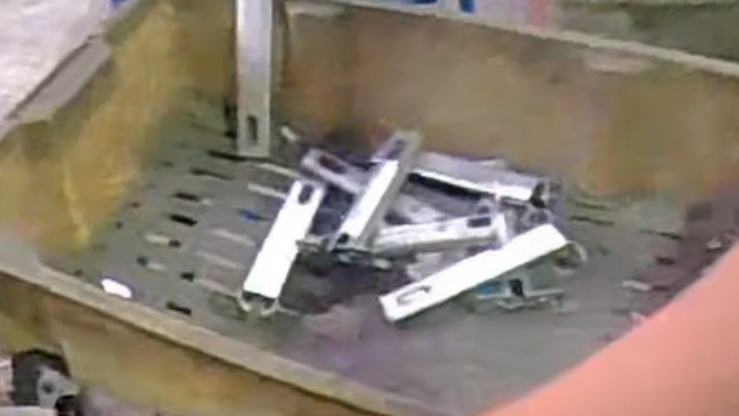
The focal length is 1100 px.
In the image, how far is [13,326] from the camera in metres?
0.824

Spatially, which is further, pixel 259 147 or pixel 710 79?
pixel 259 147

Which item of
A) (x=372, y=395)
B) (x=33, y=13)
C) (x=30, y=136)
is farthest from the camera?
(x=33, y=13)

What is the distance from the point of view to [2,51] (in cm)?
204.5

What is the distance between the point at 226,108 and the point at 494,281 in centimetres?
32.9

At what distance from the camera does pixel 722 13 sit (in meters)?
1.790

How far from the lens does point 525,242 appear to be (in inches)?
35.83

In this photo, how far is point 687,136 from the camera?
909 mm

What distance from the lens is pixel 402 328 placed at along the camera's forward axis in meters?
0.866

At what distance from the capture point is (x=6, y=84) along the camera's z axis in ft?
6.588

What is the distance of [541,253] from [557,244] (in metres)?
0.015

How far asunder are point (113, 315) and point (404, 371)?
0.775ft

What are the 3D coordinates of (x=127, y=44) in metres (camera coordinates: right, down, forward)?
(-0.214, -0.145, 0.966)

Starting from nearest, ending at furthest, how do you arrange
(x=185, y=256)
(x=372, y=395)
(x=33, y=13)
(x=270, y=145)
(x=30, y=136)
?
(x=372, y=395), (x=30, y=136), (x=185, y=256), (x=270, y=145), (x=33, y=13)

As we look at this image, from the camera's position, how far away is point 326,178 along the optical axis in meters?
0.967

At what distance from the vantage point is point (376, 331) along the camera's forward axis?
86.2 centimetres

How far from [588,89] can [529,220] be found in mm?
117

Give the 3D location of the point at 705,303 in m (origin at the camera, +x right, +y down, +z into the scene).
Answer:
(0.089, 0.025, 0.295)

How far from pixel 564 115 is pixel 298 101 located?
9.20 inches

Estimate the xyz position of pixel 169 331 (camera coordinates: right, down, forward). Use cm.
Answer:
(-12.7, 7.8, 68.9)

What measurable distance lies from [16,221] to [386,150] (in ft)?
1.078

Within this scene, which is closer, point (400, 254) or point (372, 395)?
point (372, 395)

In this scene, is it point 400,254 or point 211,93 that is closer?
point 400,254
